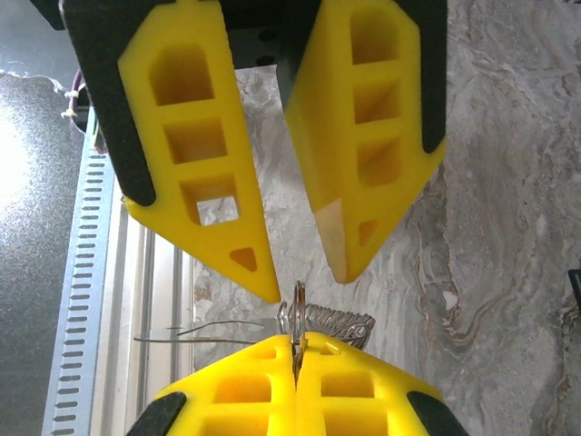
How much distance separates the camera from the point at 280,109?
47.7 cm

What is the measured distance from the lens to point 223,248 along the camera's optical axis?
0.075 metres

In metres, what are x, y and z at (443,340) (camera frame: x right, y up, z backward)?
(0.169, -0.136, -0.393)

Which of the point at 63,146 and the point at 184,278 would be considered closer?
the point at 184,278

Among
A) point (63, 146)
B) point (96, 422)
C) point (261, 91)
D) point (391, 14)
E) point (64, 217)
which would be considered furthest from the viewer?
point (261, 91)

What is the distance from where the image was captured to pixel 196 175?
0.230 ft

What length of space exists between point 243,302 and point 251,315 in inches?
0.64

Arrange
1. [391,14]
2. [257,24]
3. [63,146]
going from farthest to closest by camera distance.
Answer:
[63,146], [257,24], [391,14]

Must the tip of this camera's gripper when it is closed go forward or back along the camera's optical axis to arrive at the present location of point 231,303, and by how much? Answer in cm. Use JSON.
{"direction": "forward", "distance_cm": 28.3}

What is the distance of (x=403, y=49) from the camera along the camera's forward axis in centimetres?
7.2

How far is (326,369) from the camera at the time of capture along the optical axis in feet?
0.238

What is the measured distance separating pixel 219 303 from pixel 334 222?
31.4 centimetres

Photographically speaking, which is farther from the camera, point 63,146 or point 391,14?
point 63,146

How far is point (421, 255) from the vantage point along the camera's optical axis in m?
0.427

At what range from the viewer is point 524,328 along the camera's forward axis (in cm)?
41.1

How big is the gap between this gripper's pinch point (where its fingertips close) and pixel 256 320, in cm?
29.3

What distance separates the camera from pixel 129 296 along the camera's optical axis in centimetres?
36.6

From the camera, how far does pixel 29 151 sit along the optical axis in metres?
0.407

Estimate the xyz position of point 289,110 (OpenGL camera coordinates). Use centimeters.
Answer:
(-0.1, 3.6, -11.7)

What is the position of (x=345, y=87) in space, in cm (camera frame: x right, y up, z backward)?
(1.1, 2.7, -7.2)

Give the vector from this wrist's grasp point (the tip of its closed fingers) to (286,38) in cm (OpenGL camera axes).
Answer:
(-0.3, 8.8, -1.1)

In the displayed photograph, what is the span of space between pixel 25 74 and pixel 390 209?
1.758 ft

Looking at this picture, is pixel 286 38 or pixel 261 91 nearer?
pixel 286 38

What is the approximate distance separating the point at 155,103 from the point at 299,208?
36.4cm

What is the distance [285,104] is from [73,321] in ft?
1.134

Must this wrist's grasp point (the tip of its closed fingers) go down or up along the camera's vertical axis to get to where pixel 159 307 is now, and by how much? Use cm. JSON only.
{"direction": "down", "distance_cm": 5.7}

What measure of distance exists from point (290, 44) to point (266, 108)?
1.277ft
